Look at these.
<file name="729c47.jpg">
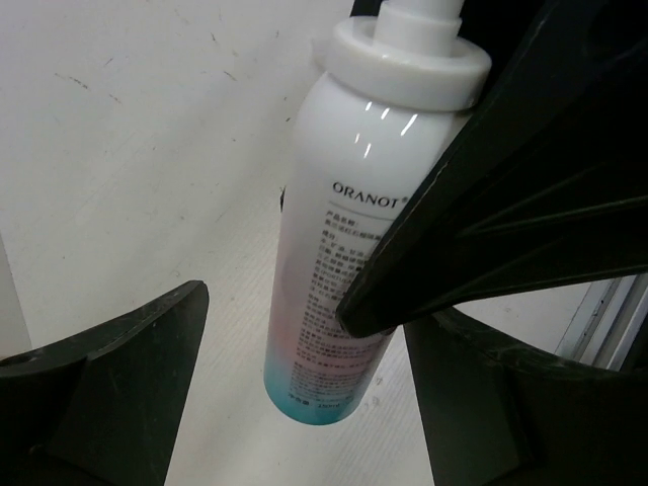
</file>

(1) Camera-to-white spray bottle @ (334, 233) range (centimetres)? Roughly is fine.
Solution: approximately 9 cm
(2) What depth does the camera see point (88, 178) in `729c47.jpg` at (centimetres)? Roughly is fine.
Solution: approximately 33 cm
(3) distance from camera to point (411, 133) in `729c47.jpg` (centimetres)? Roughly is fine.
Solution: approximately 8 cm
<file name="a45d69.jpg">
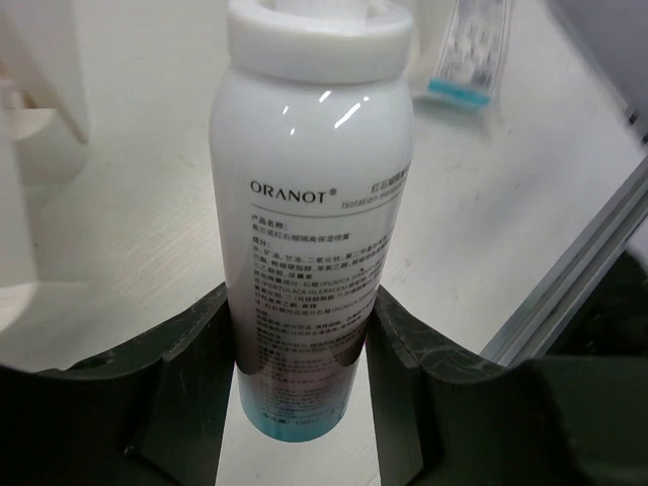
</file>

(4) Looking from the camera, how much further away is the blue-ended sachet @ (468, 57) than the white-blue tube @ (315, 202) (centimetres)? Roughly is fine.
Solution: approximately 26 cm
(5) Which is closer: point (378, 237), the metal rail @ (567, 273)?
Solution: point (378, 237)
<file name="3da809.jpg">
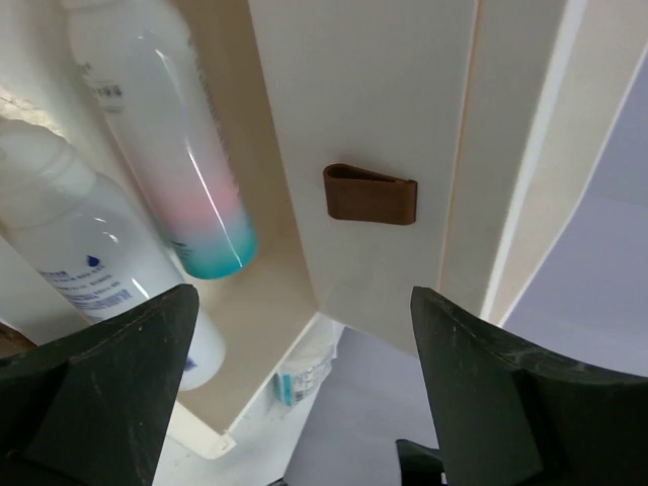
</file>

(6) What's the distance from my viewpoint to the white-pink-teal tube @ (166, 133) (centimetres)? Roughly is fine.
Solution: approximately 17 cm
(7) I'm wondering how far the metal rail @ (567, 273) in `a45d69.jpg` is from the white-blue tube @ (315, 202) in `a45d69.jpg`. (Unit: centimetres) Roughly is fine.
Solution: approximately 40 cm
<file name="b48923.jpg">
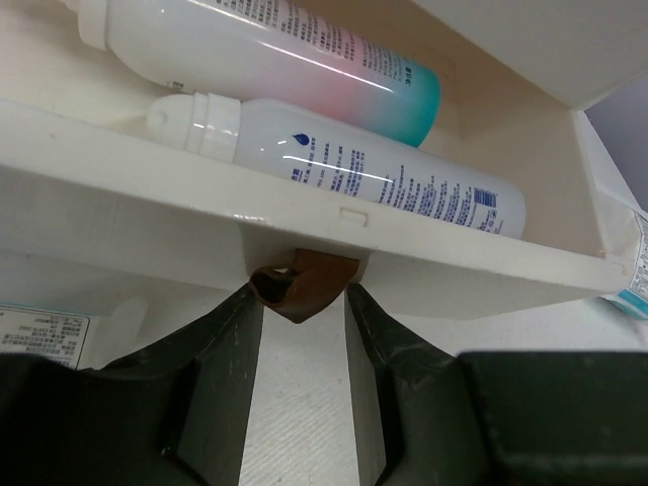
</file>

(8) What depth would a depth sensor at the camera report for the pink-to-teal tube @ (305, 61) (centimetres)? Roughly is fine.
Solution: approximately 15 cm
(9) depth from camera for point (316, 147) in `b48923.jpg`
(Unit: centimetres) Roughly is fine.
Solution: approximately 14 cm
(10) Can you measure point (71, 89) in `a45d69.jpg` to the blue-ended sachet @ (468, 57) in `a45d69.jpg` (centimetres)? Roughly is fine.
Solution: approximately 31 cm
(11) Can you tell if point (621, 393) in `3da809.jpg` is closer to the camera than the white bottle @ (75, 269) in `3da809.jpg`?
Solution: yes
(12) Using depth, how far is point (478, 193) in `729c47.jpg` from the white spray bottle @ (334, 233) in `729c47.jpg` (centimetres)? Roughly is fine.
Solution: approximately 3 cm
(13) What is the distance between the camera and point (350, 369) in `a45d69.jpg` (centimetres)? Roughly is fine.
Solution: approximately 13 cm
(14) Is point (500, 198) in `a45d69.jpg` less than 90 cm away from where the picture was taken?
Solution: yes
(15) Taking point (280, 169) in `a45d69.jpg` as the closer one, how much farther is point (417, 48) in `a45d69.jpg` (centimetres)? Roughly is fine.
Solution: approximately 27 cm
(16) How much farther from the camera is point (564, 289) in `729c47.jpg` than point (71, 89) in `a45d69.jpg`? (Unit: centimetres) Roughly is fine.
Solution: 6 cm
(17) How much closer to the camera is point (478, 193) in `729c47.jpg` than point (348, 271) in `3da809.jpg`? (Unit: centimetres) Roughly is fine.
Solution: 14 cm
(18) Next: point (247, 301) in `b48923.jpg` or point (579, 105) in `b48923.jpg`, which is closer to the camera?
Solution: point (247, 301) in `b48923.jpg`
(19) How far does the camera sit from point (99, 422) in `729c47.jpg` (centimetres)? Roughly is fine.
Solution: approximately 8 cm
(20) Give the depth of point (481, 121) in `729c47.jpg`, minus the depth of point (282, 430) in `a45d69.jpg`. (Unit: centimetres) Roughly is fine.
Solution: -6 cm
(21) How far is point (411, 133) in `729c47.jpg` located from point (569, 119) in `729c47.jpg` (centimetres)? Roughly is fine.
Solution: approximately 3 cm
